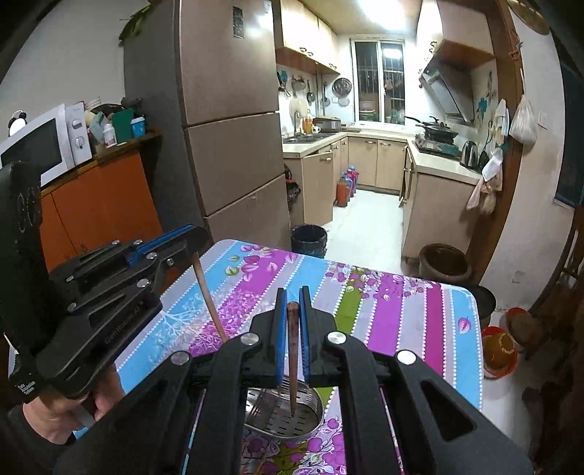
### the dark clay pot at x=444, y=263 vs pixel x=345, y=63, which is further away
pixel x=345, y=63

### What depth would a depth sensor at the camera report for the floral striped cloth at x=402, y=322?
40.5 cm

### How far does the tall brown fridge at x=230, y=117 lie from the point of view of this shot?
75.7 cm

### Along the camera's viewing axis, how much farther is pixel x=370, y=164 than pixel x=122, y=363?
232.2 cm

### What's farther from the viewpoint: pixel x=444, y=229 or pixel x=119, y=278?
pixel x=444, y=229

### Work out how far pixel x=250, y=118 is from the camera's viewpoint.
84.6 cm

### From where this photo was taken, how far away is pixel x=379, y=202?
254.9 cm

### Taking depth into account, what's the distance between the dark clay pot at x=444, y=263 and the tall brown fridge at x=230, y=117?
152.5 cm

